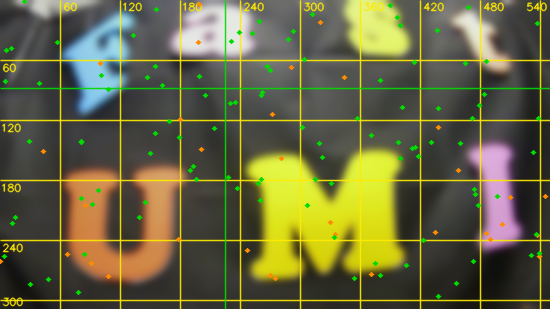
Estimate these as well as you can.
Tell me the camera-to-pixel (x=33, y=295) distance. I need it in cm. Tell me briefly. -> Relative to the camera, pixel (x=33, y=295) sits at a depth of 48.6 centimeters.
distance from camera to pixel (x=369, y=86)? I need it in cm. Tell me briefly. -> In camera coordinates, pixel (x=369, y=86) has a depth of 66.2 centimeters.
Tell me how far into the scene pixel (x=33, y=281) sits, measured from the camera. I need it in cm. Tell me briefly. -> From the lens, pixel (x=33, y=281) is about 49.5 centimeters away.
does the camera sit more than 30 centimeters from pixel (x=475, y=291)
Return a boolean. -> True
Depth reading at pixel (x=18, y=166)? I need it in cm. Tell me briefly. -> Relative to the camera, pixel (x=18, y=166) sits at a depth of 57.9 centimeters.
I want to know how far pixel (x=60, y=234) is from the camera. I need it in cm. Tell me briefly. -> Pixel (x=60, y=234) is at a depth of 55.3 centimeters.
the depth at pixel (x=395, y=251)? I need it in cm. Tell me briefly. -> The distance from the camera to pixel (x=395, y=251) is 57.3 centimeters.
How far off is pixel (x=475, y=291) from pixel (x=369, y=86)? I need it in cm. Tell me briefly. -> The vector from pixel (x=369, y=86) to pixel (x=475, y=291) has a length of 61.8 centimeters.
